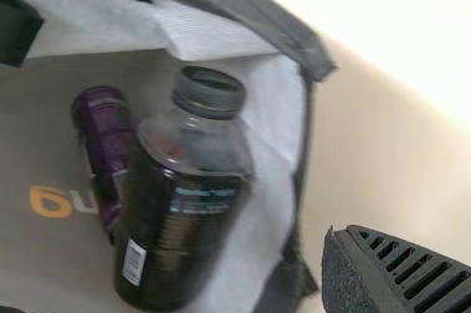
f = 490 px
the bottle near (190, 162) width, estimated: 7.2 cm.
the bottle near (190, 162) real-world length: 16.9 cm.
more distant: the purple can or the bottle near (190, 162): The purple can.
